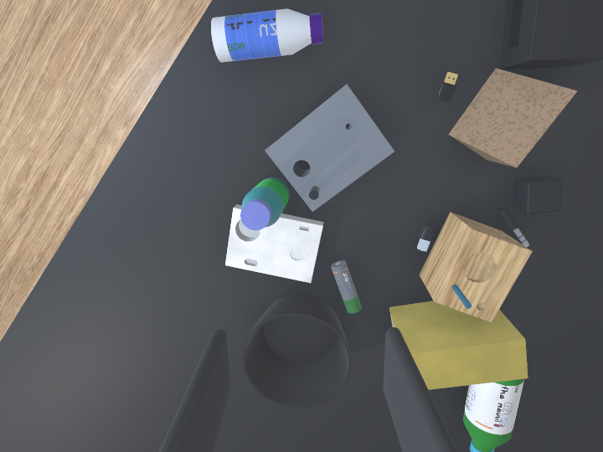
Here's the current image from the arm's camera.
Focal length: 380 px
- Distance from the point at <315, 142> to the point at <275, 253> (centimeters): 15.9
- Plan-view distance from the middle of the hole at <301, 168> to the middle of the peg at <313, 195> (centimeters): 2.8
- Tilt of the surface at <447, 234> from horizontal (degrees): 90
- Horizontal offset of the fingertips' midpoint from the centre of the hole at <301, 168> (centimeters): 3.1
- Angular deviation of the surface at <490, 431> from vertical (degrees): 73
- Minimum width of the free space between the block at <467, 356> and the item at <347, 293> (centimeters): 3.8
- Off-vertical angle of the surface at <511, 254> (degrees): 90
